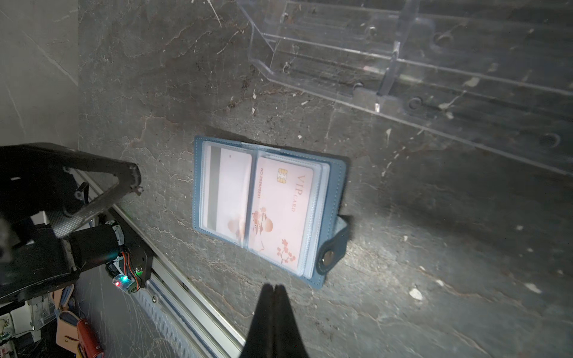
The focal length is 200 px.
the card holder @ (267,193)_width: 99 millimetres
physical length of the pink credit card: 87 millimetres
Distance (the pink credit card @ (283,180), the card holder @ (267,193)): 20 millimetres
